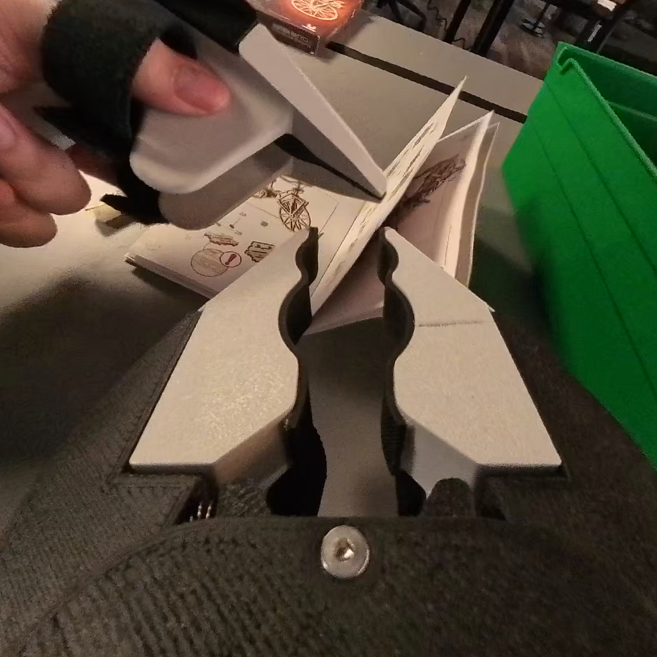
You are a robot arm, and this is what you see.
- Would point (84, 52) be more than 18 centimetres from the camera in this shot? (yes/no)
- No.
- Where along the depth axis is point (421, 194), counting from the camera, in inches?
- Its depth is about 7.8 inches.
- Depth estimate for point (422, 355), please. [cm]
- I'd say 8.4 centimetres.
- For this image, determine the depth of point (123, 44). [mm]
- 99 millimetres or so.
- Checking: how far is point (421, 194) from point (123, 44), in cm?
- Roughly 14.2 centimetres.
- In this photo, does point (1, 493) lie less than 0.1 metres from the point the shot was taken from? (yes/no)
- No.
